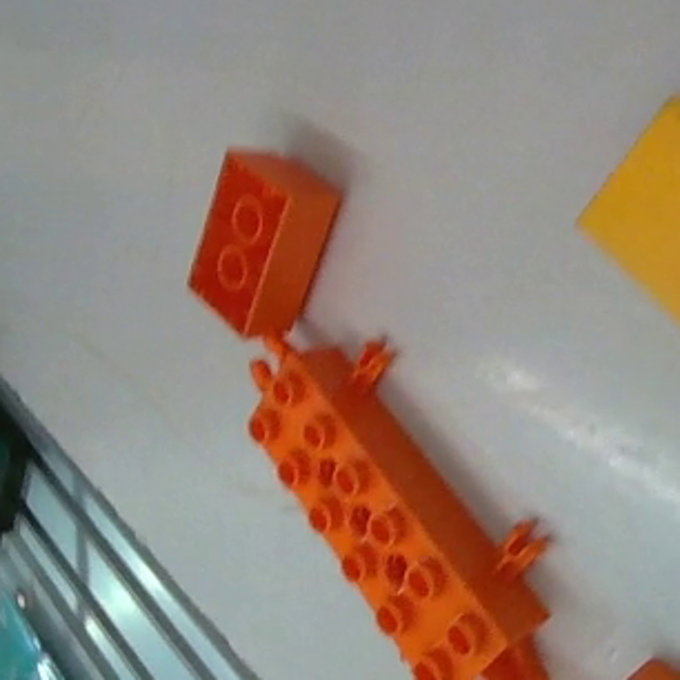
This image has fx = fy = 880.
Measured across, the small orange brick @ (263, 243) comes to 1.5 inches.
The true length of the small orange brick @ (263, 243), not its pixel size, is 2.1 inches.
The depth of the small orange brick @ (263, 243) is 10.0 inches.
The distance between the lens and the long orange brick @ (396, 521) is 8.7 inches.
